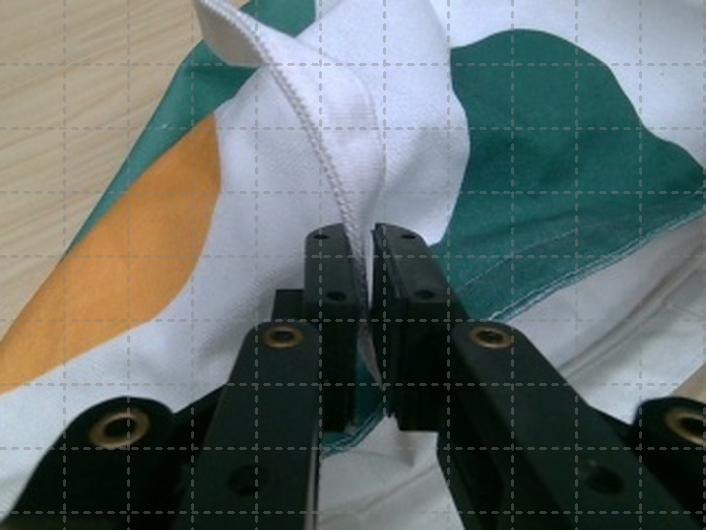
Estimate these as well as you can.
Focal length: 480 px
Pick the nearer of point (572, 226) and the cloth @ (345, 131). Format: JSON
{"answer": "cloth @ (345, 131)"}
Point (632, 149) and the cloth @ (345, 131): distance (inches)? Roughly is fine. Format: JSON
{"answer_in": 6}
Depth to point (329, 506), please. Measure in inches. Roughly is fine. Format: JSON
{"answer_in": 6}
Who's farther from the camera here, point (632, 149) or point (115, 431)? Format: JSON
{"answer": "point (632, 149)"}
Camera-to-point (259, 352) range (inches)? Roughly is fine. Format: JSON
{"answer_in": 3}
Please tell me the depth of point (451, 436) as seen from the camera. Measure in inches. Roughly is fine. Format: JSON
{"answer_in": 3}
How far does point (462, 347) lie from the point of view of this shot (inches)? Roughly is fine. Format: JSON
{"answer_in": 3}
